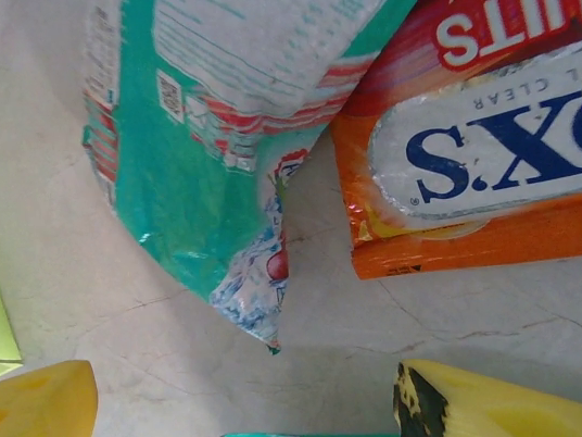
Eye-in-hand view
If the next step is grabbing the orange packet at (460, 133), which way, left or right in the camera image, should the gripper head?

right

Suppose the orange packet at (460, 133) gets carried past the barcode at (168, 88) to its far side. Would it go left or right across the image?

left

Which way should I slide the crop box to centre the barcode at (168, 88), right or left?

left

